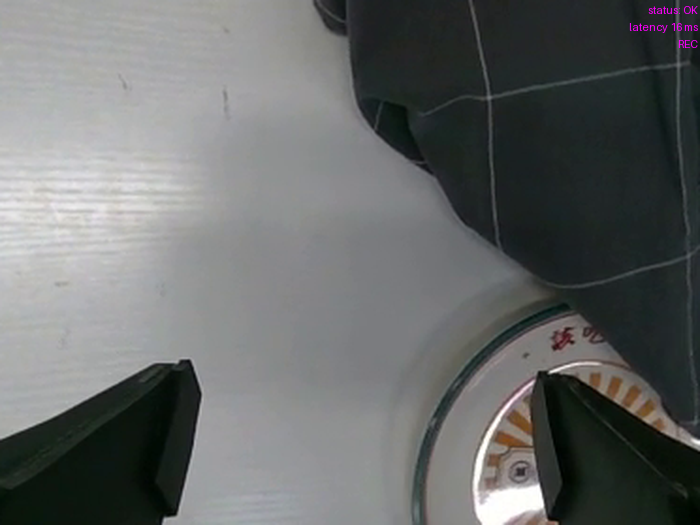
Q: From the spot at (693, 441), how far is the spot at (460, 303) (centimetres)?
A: about 15.8 cm
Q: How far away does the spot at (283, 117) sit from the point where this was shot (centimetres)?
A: about 35.7 cm
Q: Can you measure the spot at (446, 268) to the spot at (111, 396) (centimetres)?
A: about 26.5 cm
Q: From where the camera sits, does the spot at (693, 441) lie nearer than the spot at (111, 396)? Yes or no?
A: no
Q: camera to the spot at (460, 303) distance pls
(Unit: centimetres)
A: about 37.9 cm
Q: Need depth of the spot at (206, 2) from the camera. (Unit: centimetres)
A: about 34.7 cm
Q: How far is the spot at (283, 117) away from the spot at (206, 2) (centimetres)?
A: about 6.1 cm
